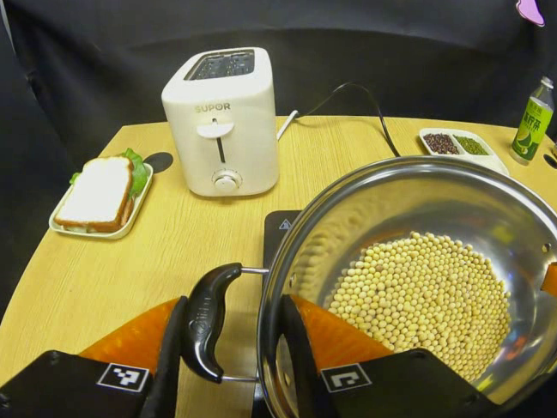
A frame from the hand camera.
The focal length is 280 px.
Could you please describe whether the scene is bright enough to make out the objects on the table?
Yes, the table is brightly lit and the objects on it are easy to make out.
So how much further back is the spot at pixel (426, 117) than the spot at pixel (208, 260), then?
The gap is 29.2cm.
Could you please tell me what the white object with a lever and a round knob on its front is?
It is a toaster.
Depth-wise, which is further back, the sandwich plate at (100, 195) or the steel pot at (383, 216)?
My answer is the sandwich plate.
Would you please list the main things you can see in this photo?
There is a sandwich on a plate, a white toaster, a metal pot of yellowish beans, a divided white dish, a green bottle and part of a gripper, all on or above a wooden table.
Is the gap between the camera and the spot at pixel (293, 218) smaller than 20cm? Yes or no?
no
